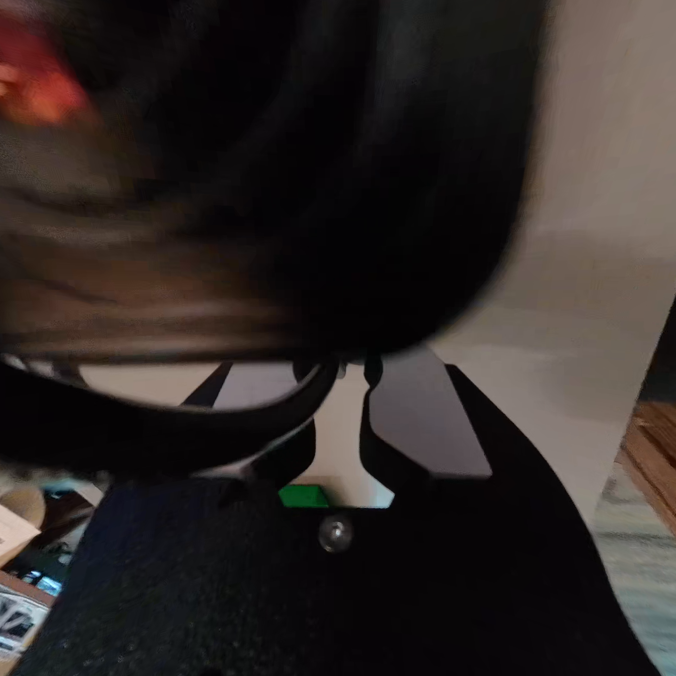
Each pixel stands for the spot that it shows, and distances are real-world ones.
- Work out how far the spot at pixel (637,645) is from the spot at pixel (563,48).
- Best guess: 19.9 cm.
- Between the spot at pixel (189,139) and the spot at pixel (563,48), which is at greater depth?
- The spot at pixel (563,48) is the farther one.
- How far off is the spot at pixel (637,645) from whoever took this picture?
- The spot at pixel (637,645) sits about 4.1 cm away.
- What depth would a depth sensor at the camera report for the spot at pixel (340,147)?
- Close to 3.3 cm.
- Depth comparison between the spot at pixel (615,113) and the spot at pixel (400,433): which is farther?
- The farther one is the spot at pixel (615,113).
